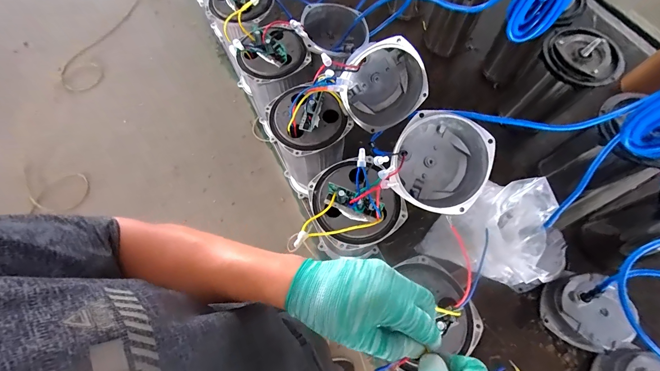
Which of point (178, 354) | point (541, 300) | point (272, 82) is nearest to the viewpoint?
point (178, 354)

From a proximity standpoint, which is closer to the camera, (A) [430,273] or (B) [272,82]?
(A) [430,273]

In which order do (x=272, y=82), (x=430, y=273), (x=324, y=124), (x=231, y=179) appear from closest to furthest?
(x=430, y=273) < (x=324, y=124) < (x=272, y=82) < (x=231, y=179)

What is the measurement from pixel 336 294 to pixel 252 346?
0.338 feet

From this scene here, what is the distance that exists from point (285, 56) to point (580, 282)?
26.80 inches

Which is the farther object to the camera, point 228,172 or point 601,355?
point 228,172

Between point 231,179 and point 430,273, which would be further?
point 231,179

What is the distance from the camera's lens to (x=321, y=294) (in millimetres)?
271

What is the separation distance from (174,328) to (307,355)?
0.210m

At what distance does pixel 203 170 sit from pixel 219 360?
1761 mm

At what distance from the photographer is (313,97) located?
0.458m

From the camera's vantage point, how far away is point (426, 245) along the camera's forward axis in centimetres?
59.3

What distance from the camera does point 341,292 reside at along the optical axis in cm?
26.3

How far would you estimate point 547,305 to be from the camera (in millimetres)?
576

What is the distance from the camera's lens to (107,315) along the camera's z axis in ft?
0.648

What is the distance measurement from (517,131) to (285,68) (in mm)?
627

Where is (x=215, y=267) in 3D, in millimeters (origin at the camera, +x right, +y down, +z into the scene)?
(-120, 86, 305)

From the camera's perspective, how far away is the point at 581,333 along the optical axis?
507 mm

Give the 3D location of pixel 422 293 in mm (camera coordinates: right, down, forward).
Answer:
(87, 101, 274)

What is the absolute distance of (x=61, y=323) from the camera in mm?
179

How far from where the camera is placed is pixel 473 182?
1.376 ft

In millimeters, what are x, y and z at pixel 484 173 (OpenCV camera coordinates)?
(214, -17, 404)

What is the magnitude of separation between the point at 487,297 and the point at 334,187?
0.482 metres
